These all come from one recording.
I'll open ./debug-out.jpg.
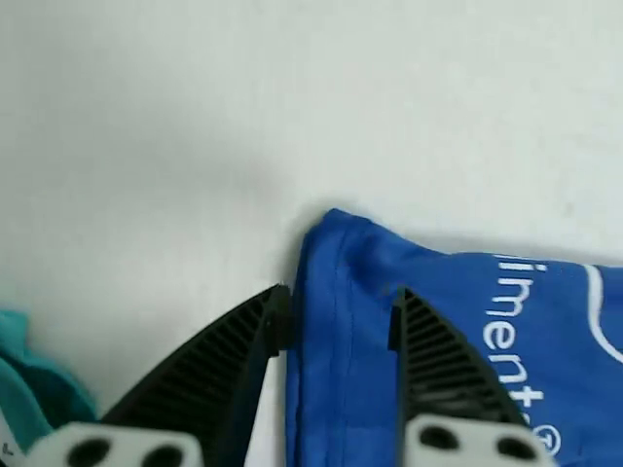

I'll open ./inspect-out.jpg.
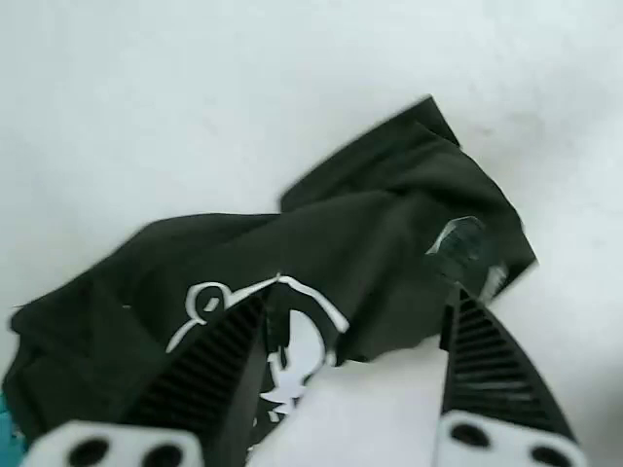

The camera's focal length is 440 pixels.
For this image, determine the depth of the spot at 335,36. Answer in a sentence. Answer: I'd say 258 mm.
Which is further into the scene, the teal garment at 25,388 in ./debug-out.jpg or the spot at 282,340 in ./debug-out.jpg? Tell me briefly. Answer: Farther: the teal garment at 25,388 in ./debug-out.jpg
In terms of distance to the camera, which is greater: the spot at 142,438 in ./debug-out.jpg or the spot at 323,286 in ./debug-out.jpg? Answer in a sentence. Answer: The spot at 323,286 in ./debug-out.jpg lies farther out.
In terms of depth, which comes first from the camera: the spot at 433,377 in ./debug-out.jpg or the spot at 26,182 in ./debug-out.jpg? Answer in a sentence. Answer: The spot at 433,377 in ./debug-out.jpg is nearer.
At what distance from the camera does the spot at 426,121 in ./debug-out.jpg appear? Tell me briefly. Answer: About 159 mm.
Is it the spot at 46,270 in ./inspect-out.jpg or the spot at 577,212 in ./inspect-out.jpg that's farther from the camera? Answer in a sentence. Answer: That would be the spot at 46,270 in ./inspect-out.jpg.
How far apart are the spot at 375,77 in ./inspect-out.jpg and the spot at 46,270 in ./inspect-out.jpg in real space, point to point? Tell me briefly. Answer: Straight line: 252 mm.
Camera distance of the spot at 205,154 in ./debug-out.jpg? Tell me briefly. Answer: About 164 mm.
